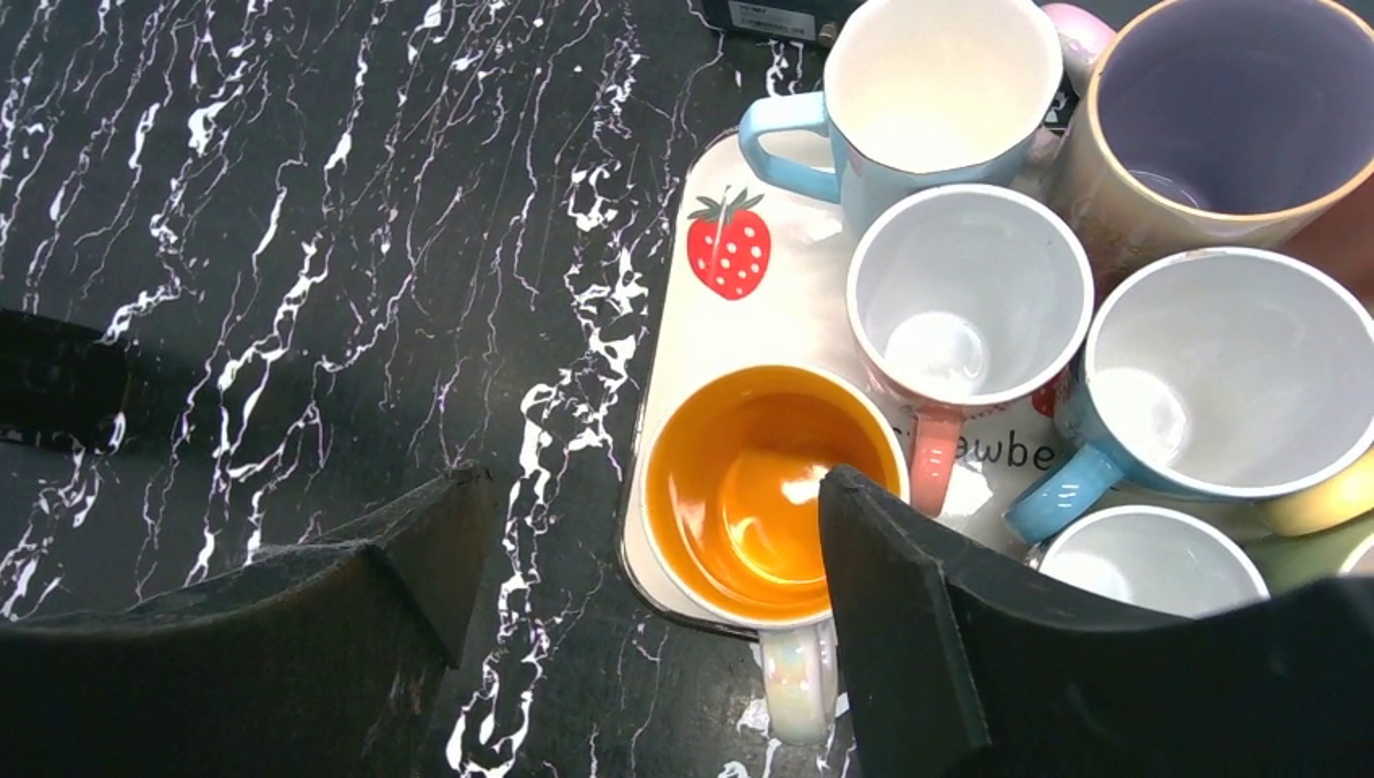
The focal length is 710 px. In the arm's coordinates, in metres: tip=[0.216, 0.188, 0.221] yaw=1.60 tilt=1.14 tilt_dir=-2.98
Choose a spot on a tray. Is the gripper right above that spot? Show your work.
Tray: pixel (770, 323)
Going straight down, the gripper lands at: (748, 520)
Error right in the image: about 0.000 m
Error up in the image: about 0.107 m
Image right, in the arm's axes = (cos(yaw), sin(yaw)) = (cos(1.60), sin(1.60)) = (-0.029, 1.000)
Image up, in the arm's axes = (-sin(yaw), cos(yaw)) = (-1.000, -0.029)
Move = error right * image right + error up * image up = 0.000 * (-0.029, 1.000) + 0.107 * (-1.000, -0.029) = (-0.107, -0.003) m
Target = tip + move = (0.216, 0.188) + (-0.107, -0.003) = (0.109, 0.185) m
Length of the move = sqrt((-0.107)^2 + (-0.003)^2) = 0.107 m
Lined up (within 0.02 m)? 0.107 >= 0.02, so no
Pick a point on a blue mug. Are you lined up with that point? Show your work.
Blue mug: pixel (1214, 409)
Going straight down, the gripper lands at: (748, 520)
Error right in the image: about 0.179 m
Error up in the image: about 0.042 m
Image right, in the arm's axes = (cos(yaw), sin(yaw)) = (cos(1.60), sin(1.60)) = (-0.029, 1.000)
Image up, in the arm's axes = (-sin(yaw), cos(yaw)) = (-1.000, -0.029)
Move = error right * image right + error up * image up = 0.179 * (-0.029, 1.000) + 0.042 * (-1.000, -0.029) = (-0.047, 0.178) m
Target = tip + move = (0.216, 0.188) + (-0.047, 0.178) = (0.169, 0.366) m
Length of the move = sqrt((-0.047)^2 + 0.178^2) = 0.184 m
Lined up (within 0.02 m)? 0.184 >= 0.02, so no
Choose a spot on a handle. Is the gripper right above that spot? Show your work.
Handle: pixel (794, 112)
Going straight down, the gripper lands at: (748, 520)
Error right in the image: about 0.027 m
Error up in the image: about 0.156 m
Image right, in the arm's axes = (cos(yaw), sin(yaw)) = (cos(1.60), sin(1.60)) = (-0.029, 1.000)
Image up, in the arm's axes = (-sin(yaw), cos(yaw)) = (-1.000, -0.029)
Move = error right * image right + error up * image up = 0.027 * (-0.029, 1.000) + 0.156 * (-1.000, -0.029) = (-0.157, 0.022) m
Target = tip + move = (0.216, 0.188) + (-0.157, 0.022) = (0.059, 0.210) m
Length of the move = sqrt((-0.157)^2 + 0.022^2) = 0.159 m
Lined up (within 0.02 m)? 0.159 >= 0.02, so no
